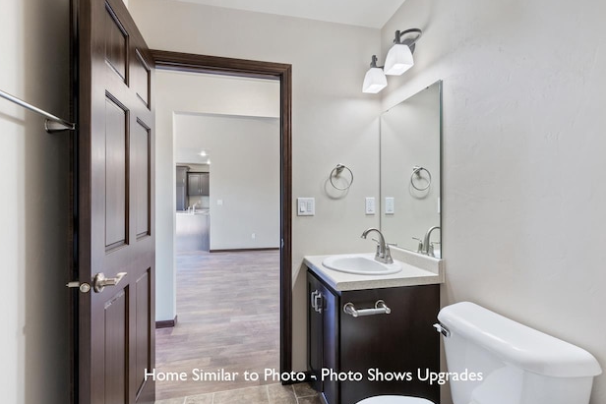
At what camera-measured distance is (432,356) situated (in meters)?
1.60

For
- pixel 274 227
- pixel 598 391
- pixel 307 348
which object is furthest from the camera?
pixel 274 227

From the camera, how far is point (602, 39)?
881 mm

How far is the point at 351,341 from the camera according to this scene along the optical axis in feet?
4.92

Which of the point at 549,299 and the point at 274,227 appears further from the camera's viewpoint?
the point at 274,227

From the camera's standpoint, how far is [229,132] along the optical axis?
6632 millimetres

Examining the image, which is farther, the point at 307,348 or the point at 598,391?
the point at 307,348

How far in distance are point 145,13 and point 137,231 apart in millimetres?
1347

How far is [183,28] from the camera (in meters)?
1.88

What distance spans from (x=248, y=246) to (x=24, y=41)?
6.09 m

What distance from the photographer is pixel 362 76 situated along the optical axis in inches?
84.8

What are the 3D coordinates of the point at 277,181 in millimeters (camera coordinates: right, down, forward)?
(-566, -471, 6820)

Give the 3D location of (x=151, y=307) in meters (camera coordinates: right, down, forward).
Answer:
(-0.89, 0.62, 1.79)

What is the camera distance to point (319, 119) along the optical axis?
2080mm

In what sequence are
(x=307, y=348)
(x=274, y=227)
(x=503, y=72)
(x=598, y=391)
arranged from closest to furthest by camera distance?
(x=598, y=391), (x=503, y=72), (x=307, y=348), (x=274, y=227)

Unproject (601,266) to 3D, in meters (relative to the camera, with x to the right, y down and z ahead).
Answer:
(0.90, 0.20, 0.89)

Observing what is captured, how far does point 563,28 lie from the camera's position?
986 millimetres

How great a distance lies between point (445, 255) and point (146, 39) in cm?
216

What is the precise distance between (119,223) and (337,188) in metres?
1.34

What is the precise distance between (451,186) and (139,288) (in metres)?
1.69

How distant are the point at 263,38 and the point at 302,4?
12.9 inches

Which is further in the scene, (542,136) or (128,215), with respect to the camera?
(128,215)

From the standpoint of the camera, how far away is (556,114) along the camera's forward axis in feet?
3.30
